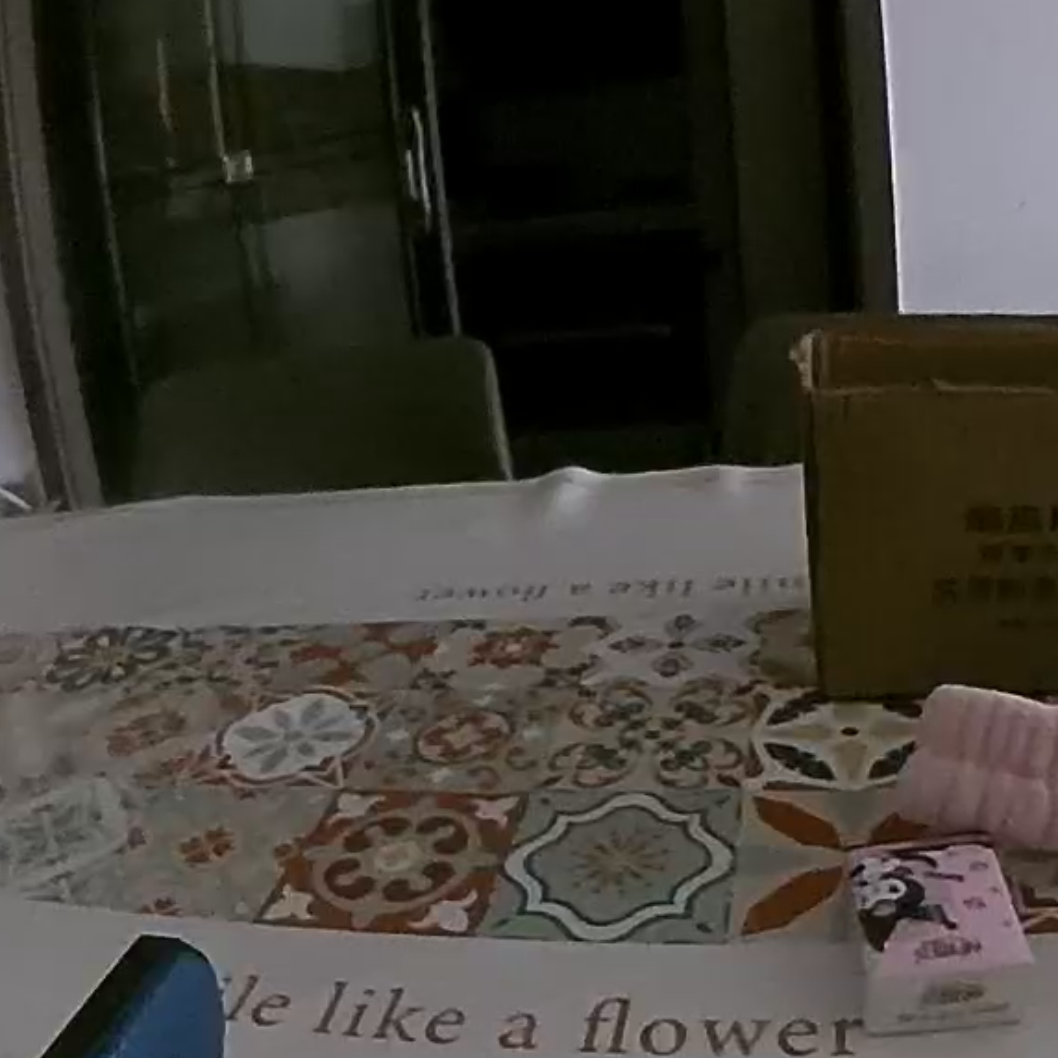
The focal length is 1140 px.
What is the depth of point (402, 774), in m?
0.51
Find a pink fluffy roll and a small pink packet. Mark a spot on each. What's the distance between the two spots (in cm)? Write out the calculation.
Pink fluffy roll: pixel (1018, 772), depth ≈ 38.6 cm
Small pink packet: pixel (946, 938), depth ≈ 33.9 cm
Difference in the image plane ≈ 5.8 cm
Depth difference = 38.6 − 33.9 = 4.7 cm
Straight-line distance = √(difference in the image plane² + depth difference²) = √(5.8² + 4.7²) = 7.5 cm
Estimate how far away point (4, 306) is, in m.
1.79
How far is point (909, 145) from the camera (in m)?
1.55
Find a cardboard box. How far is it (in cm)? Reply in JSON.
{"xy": [946, 446], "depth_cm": 48.2}
